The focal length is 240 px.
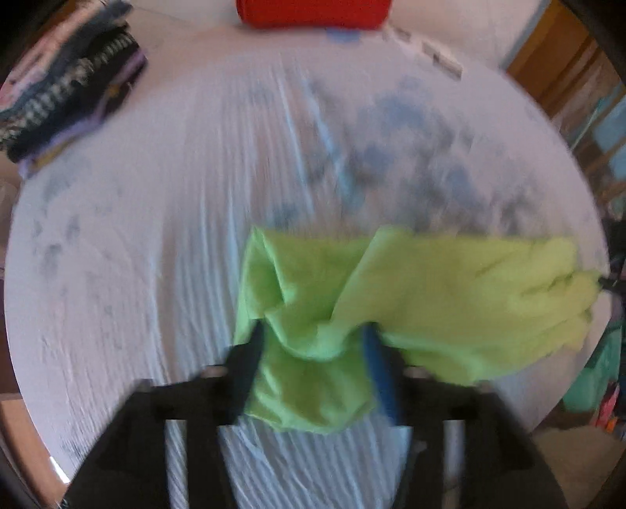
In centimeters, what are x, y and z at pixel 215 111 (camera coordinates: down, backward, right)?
(-18.4, -23.7, -11.8)

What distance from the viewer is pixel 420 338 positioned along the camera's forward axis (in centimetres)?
14.1

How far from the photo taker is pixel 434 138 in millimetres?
254

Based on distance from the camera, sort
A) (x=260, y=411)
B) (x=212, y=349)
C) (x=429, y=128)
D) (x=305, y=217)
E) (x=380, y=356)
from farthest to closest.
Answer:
(x=429, y=128), (x=305, y=217), (x=212, y=349), (x=260, y=411), (x=380, y=356)

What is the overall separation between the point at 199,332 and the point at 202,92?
0.309m

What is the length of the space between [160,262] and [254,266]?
0.100 m

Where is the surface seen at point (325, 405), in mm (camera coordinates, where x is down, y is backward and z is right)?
(104, -148, 11)

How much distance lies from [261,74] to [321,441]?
441mm

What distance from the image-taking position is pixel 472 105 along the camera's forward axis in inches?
11.90

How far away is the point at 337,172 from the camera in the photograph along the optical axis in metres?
0.221

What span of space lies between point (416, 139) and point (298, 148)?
150 millimetres

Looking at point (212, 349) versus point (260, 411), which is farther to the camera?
point (212, 349)

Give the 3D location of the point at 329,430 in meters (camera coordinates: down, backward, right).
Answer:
(0.124, -0.141, 0.014)

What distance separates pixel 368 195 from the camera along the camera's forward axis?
0.712 ft

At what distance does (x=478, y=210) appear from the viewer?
0.751 ft

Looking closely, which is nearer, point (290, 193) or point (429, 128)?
point (290, 193)

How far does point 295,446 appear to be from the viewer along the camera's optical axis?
155mm

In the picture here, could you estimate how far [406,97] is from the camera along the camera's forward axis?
0.276 metres

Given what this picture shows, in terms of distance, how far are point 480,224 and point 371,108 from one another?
0.650 ft

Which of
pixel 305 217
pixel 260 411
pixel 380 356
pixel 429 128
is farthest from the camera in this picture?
pixel 429 128

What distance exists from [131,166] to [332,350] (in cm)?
29.3

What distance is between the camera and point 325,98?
0.835 feet

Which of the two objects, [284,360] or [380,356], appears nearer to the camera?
[380,356]
